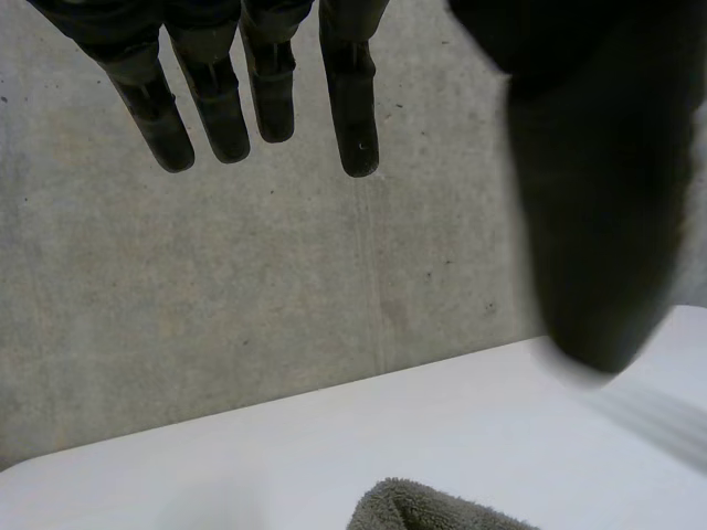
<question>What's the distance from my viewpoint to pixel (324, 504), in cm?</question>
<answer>about 42.7 cm</answer>
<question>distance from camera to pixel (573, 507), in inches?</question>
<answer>about 16.5 in</answer>
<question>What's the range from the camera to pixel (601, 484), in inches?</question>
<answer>about 17.7 in</answer>
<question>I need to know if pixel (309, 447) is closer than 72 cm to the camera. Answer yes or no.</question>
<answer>yes</answer>
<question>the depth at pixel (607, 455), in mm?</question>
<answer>about 491 mm</answer>
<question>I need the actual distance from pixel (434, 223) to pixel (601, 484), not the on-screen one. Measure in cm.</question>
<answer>about 41.8 cm</answer>
